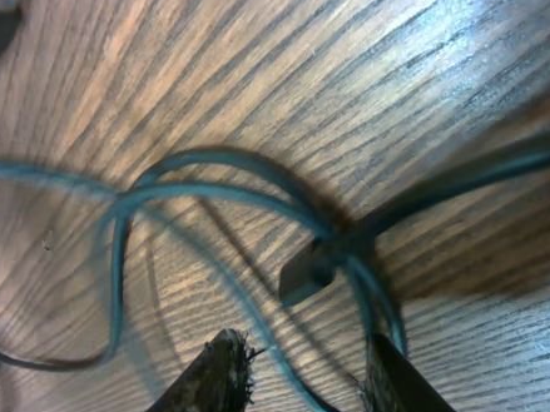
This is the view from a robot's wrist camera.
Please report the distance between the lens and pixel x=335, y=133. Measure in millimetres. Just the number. 93
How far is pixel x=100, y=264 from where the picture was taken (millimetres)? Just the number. 177
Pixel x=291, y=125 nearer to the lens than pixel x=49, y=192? Yes.
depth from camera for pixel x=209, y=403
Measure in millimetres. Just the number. 66
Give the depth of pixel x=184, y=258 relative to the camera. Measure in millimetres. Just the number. 144
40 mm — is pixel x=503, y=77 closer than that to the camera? No.
